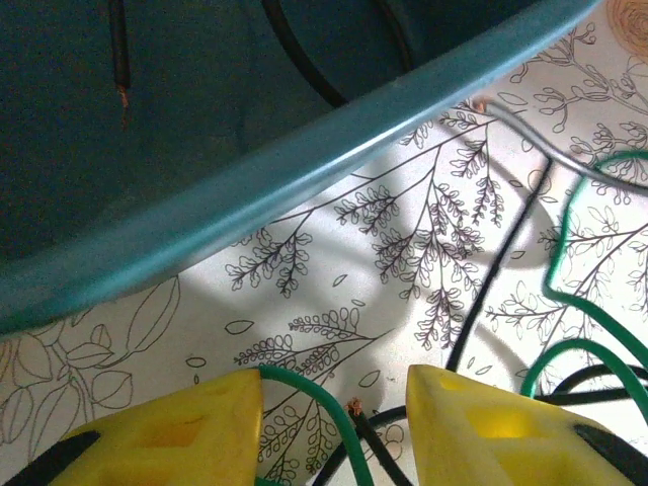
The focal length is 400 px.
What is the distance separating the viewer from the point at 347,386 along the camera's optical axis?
0.336ft

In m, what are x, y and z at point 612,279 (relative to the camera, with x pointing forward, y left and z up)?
(0.128, -0.094, -0.012)

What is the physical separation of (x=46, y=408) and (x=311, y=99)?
0.103 metres

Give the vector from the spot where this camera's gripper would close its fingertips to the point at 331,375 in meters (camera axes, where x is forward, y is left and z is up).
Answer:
(0.008, 0.001, 0.000)

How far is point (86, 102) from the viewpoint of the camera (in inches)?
3.99

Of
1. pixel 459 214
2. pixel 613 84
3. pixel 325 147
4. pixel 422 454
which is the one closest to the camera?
pixel 325 147

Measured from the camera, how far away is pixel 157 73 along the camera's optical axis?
0.108 m

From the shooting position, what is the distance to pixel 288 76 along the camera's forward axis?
11.7 cm

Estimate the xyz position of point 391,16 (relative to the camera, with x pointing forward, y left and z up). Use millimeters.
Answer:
(127, -21, 74)

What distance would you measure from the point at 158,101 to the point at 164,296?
52 millimetres

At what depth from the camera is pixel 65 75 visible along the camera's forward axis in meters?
0.102

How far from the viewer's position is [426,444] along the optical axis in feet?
0.253

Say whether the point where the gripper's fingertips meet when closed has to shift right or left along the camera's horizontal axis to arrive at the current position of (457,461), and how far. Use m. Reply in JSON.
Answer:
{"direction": "right", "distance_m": 0.018}

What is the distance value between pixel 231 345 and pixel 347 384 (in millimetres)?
32

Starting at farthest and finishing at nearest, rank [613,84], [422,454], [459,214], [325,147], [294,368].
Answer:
[613,84] > [459,214] > [294,368] > [422,454] > [325,147]

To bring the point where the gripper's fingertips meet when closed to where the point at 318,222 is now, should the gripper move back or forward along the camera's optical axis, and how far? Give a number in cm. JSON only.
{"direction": "forward", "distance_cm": 1.7}

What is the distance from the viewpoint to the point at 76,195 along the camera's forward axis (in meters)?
0.096

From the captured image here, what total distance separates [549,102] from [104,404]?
6.50 inches

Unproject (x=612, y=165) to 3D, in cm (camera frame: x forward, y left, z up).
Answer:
(14.0, -10.2, 2.8)

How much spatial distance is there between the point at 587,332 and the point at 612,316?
0.011m

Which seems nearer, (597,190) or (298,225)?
(298,225)

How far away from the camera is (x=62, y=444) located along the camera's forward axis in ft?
0.200

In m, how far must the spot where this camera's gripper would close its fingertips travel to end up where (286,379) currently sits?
0.013

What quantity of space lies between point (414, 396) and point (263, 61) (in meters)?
0.100

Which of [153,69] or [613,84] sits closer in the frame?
[153,69]

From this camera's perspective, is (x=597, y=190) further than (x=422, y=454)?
Yes

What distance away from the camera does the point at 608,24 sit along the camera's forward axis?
6.15 inches
